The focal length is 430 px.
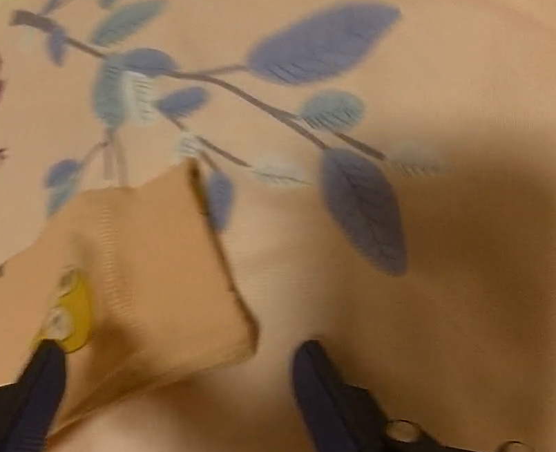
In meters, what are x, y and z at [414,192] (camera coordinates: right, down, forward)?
(0.046, -0.011, 0.136)

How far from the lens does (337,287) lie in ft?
0.450

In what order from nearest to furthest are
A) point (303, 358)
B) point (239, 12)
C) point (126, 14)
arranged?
point (303, 358) → point (239, 12) → point (126, 14)

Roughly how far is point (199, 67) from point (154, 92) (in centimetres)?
2.4

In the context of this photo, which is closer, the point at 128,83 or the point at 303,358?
the point at 303,358

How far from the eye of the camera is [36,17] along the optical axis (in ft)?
0.759

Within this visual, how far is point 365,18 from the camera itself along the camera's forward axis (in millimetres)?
154

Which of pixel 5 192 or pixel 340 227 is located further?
pixel 5 192

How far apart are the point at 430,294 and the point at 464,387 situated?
31mm

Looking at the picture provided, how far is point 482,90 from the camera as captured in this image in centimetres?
13.5

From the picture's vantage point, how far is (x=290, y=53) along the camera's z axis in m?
0.160

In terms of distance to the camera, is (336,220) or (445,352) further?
(336,220)

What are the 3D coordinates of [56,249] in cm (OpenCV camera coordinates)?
(-9.9, 1.1, 17.3)

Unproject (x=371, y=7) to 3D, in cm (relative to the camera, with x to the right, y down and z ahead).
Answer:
(4.2, -8.7, 15.4)

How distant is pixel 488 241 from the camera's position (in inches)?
4.90

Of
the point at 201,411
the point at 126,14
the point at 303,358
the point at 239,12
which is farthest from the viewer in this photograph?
the point at 126,14

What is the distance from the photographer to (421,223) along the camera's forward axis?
13.3 cm

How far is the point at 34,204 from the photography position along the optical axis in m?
0.189

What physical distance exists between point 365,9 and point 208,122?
0.080 m

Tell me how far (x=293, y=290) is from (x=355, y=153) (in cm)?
5.2

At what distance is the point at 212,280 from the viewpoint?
148 millimetres

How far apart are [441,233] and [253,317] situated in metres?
0.069

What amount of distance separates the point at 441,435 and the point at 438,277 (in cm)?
4.9
